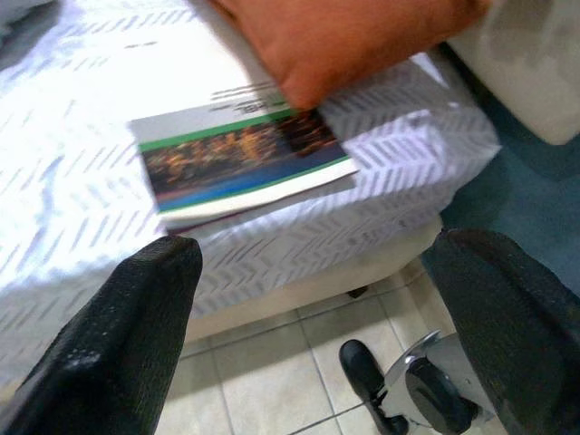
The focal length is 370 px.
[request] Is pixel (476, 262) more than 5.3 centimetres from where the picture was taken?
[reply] Yes.
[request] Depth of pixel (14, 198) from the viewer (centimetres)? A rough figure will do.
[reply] 32 centimetres.
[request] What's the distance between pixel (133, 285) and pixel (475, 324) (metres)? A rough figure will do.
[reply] The distance is about 0.07 metres.
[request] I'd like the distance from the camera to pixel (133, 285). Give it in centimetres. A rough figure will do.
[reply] Pixel (133, 285) sits about 7 centimetres away.
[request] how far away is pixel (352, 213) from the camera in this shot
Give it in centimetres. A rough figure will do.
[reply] Pixel (352, 213) sits about 41 centimetres away.
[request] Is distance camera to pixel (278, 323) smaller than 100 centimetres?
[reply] Yes.
